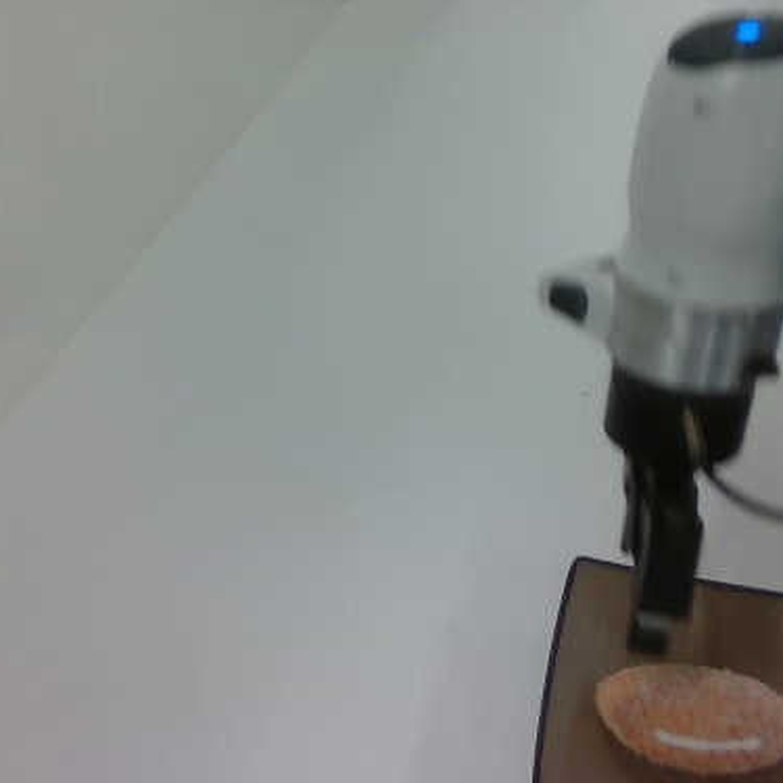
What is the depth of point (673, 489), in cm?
67.2
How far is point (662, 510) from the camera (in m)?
0.675
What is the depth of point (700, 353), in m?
0.631
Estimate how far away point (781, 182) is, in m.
0.594
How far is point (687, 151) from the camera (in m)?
0.597
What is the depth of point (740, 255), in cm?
61.1
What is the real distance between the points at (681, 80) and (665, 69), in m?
0.014
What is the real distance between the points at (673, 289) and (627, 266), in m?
0.031
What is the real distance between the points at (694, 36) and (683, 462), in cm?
21.9
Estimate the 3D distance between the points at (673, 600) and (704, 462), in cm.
7.8
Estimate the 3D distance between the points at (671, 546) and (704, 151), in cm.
20.5
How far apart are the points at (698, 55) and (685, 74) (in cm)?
1.0
